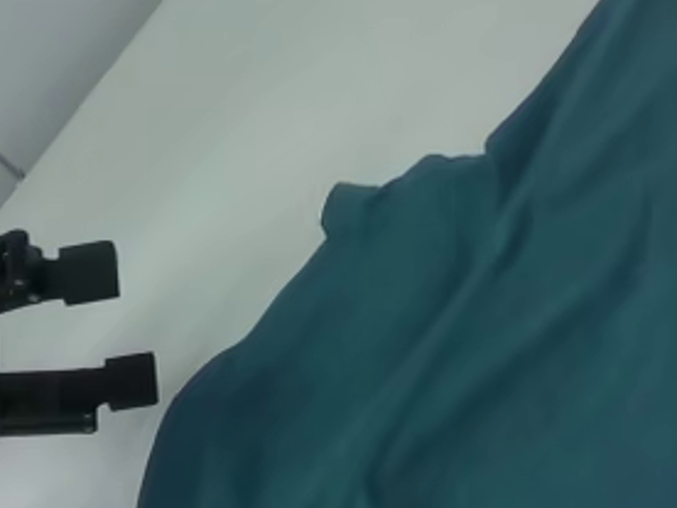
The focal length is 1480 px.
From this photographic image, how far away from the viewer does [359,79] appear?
24.43 inches

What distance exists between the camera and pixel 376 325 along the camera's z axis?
1.599ft

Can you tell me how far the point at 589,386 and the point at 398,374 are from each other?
73 millimetres

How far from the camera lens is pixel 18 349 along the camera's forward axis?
682mm

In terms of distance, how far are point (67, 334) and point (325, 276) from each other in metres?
0.176

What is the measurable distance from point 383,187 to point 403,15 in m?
0.125

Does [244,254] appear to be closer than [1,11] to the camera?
Yes

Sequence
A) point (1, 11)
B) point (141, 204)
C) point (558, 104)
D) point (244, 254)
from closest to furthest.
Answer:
point (558, 104)
point (244, 254)
point (141, 204)
point (1, 11)

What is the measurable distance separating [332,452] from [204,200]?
0.215m

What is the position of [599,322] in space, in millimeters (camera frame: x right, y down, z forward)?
(71, 19, 418)

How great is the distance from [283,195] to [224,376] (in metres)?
0.104

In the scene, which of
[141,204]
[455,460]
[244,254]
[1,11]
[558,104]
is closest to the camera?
[455,460]

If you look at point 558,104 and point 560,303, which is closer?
point 560,303

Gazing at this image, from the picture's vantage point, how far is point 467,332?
45.2 cm

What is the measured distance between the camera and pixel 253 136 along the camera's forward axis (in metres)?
0.655

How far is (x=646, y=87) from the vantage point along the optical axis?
0.474m

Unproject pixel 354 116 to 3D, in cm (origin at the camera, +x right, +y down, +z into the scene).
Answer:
(0.6, -5.5, 60.1)

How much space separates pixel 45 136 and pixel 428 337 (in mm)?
485

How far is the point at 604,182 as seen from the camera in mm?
456

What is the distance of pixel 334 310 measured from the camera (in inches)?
20.00

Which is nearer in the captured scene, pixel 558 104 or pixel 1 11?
pixel 558 104

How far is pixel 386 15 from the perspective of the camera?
640mm

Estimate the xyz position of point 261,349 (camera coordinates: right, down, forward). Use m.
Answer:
(-0.027, 0.034, 0.521)
